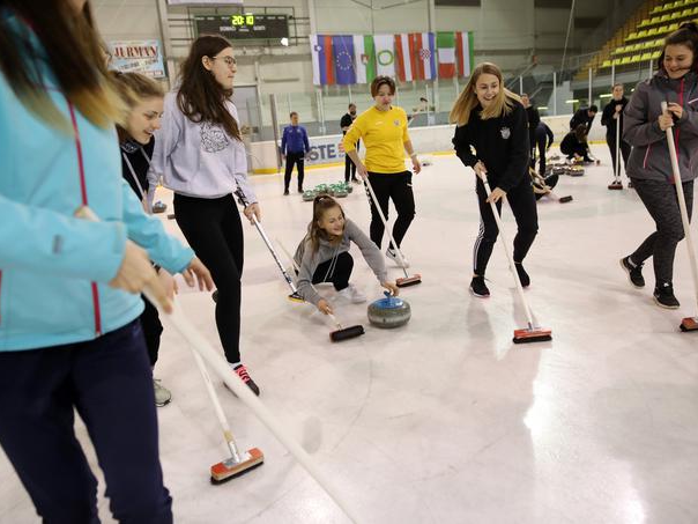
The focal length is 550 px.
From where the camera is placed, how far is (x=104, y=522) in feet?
5.52

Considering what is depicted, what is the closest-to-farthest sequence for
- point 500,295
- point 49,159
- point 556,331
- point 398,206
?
point 49,159 < point 556,331 < point 500,295 < point 398,206

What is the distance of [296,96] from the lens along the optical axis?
15324mm

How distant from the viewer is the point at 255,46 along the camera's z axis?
16.2 m

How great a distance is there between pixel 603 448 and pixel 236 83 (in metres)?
16.1

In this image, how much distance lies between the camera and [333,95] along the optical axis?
54.5ft

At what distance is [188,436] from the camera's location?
2132 millimetres

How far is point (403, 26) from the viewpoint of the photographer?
1760 cm

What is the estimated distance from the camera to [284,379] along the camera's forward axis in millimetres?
2567

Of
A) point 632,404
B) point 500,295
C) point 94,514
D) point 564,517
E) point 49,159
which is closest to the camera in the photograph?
point 49,159

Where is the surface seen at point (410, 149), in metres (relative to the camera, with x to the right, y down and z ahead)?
(0.50, -0.91, 4.44)

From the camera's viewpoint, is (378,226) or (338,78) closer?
(378,226)

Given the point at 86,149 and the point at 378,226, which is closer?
the point at 86,149

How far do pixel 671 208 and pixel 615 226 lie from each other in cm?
227

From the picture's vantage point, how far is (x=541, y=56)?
19.5 metres

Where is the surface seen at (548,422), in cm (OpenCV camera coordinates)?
(74, 60, 206)

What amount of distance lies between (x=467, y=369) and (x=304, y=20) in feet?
53.7

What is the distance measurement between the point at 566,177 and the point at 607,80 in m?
7.02

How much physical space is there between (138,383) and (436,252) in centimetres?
390

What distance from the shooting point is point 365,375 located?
2550 mm

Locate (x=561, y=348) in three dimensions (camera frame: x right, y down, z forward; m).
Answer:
(1.03, 0.42, 2.68)

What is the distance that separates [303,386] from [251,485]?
2.31 ft

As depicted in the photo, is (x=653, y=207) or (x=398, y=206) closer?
(x=653, y=207)
